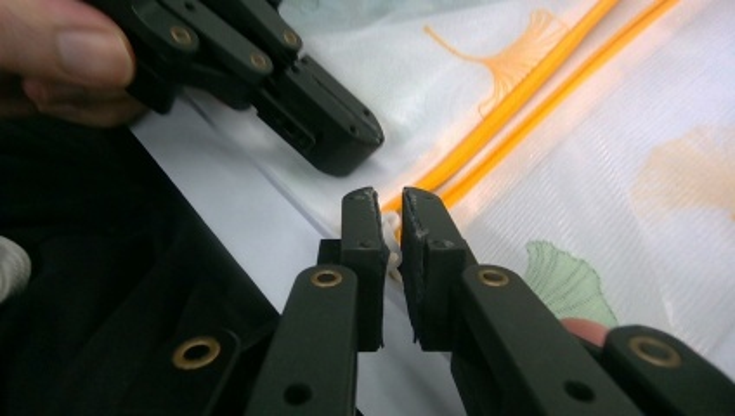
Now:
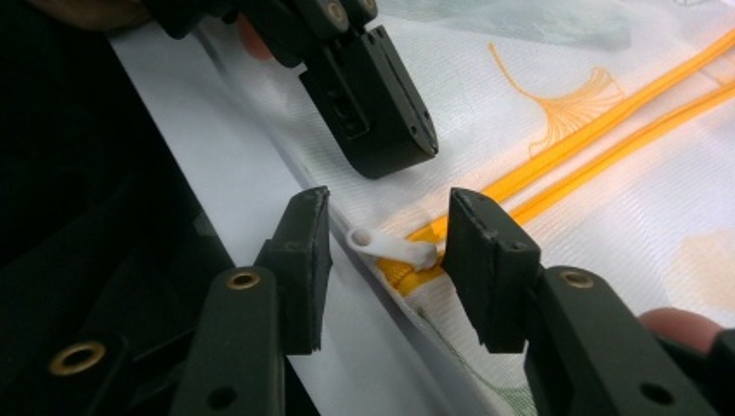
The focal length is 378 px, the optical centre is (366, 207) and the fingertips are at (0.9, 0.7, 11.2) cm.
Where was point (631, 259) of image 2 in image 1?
[595, 180]
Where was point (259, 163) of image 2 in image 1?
[252, 190]
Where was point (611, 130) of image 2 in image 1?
[561, 65]
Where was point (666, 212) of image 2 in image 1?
[630, 126]
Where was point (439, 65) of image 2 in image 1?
[385, 59]
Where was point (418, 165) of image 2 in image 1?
[374, 155]
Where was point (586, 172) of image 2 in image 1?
[540, 113]
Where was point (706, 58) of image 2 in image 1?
out of view
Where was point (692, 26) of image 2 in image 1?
out of view
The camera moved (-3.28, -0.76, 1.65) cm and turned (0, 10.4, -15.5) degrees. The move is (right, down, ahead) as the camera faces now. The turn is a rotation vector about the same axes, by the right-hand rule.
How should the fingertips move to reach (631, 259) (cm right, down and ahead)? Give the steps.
Match in image 1: (595, 180)
Lens distortion: small
Corrected for the turn = (595, 180) rotated by (0, -10.4, 15.5) degrees = (509, 230)
Shift in x = 509 − 631 = -122 px
Pixels from centre = 509 − 366 = 143 px
Depth = (focal length × move right − pixels from centre × move ahead) ÷ shift = (378 × (-3.28) − 143 × 1.65) ÷ (-122) = (-1239.84 − 235.95) ÷ (-122) = -1475.79 ÷ (-122) = 12.1 cm
Right of the camera = (x − centre x) × depth ÷ focal length = (631 − 366) × 12.1 ÷ 378 = 8.5 cm
Down from the camera = (y − centre y) × depth ÷ focal length = (259 − 207) × 12.1 ÷ 378 = 1.7 cm
Offset = (right, down, depth) − fingertips = (8.5, 1.7, 12.1) − (0.9, 0.7, 11.2) = (7.6, 1.0, 0.9) cm
If I closed now, would that point be between the fingertips? no
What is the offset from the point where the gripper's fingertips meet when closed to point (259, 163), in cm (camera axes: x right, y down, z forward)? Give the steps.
Match in image 1: (252, 190)
Lens distortion: small
Corrected for the turn = (252, 190) rotated by (0, -10.4, 15.5) degrees = (182, 147)
Shift in x = 182 − 259 = -77 px
Pixels from centre = 182 − 366 = -184 px
Depth = (focal length × move right − pixels from centre × move ahead) ÷ shift = (378 × (-3.28) − (-184) × 1.65) ÷ (-77) = (-1239.84 − (-303.6)) ÷ (-77) = -936.24 ÷ (-77) = 12.2 cm
Right of the camera = (x − centre x) × depth ÷ focal length = (259 − 366) × 12.2 ÷ 378 = -3.5 cm
Down from the camera = (y − centre y) × depth ÷ focal length = (163 − 207) × 12.2 ÷ 378 = -1.4 cm
Offset = (right, down, depth) − fingertips = (-3.5, -1.4, 12.2) − (0.9, 0.7, 11.2) = (-4.4, -2.1, 1.0) cm
If I closed now, would that point be between the fingertips? no
